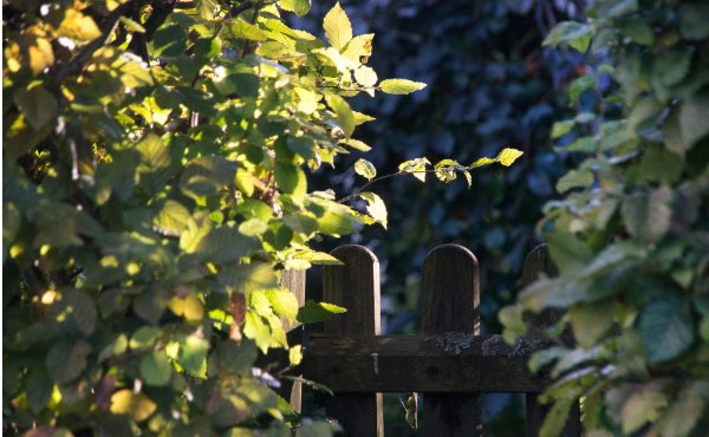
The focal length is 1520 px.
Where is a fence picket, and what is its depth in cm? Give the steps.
Pixel: (293, 333)
Endpoints: (293, 410), (294, 271)
Apparent span = sqrt((294 - 293)**2 + (410 - 271)**2) = 139 px
True span ~ 22.0 cm
Depth = focal length * true span / apparent span = 1520 * 22.0 / 139 = 240.6 cm
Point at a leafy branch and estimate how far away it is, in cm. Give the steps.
Pixel: (423, 169)
Endpoints: (340, 200), (522, 152)
Apparent span = sqrt((522 - 340)**2 + (200 - 152)**2) = 188 px
True span ~ 27.0 cm
Depth = focal length * true span / apparent span = 1520 * 27.0 / 188 = 218.3 cm
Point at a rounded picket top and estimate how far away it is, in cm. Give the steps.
Pixel: (450, 291)
Endpoints: (449, 331), (450, 245)
Apparent span = sqrt((450 - 449)**2 + (331 - 245)**2) = 86 px
True span ~ 13.5 cm
Depth = focal length * true span / apparent span = 1520 * 13.5 / 86 = 238.6 cm
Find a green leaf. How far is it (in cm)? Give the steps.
Pixel: (665, 330)
Endpoints: (659, 363), (671, 297)
Apparent span = sqrt((671 - 659)**2 + (363 - 297)**2) = 67 px
True span ~ 7.1 cm
Depth = focal length * true span / apparent span = 1520 * 7.1 / 67 = 161.1 cm
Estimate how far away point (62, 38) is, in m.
1.779
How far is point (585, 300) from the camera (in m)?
1.629
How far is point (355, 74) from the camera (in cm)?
200.3
